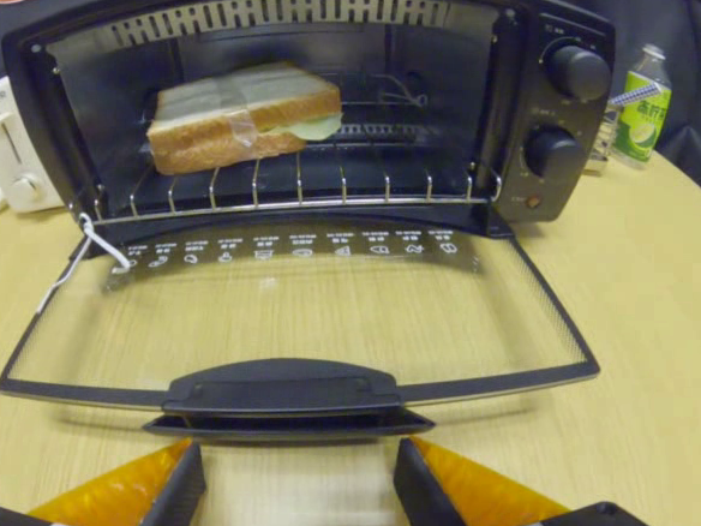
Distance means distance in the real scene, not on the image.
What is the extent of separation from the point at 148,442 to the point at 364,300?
0.419 feet

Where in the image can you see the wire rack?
(289, 190)

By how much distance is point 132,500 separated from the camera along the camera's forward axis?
0.081 meters

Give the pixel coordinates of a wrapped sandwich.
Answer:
(241, 118)

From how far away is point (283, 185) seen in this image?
224 mm

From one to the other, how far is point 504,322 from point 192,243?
0.600 ft

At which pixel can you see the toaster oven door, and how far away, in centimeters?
[301, 322], 18.1 centimeters

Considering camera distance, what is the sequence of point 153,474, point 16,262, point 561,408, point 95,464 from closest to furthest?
point 153,474
point 95,464
point 561,408
point 16,262

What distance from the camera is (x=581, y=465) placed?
127 mm

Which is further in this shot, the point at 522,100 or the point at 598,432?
the point at 522,100

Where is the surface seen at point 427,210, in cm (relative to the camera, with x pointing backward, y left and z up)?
(-23.0, -4.6, 3.6)

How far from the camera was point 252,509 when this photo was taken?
114mm

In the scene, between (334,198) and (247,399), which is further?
(334,198)

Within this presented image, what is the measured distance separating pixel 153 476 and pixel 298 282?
129 mm

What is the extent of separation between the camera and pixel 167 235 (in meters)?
0.222

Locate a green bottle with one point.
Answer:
(643, 106)

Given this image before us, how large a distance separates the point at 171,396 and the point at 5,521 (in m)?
0.080

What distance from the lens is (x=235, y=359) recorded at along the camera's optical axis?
163mm

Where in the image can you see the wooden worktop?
[673,340]

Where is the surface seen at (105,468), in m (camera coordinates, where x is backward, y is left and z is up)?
(-0.121, 0.103, -0.099)

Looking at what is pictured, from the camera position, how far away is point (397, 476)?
0.127m

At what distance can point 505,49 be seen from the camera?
0.156 metres

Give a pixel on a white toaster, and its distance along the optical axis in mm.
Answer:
(7, 148), 216 mm
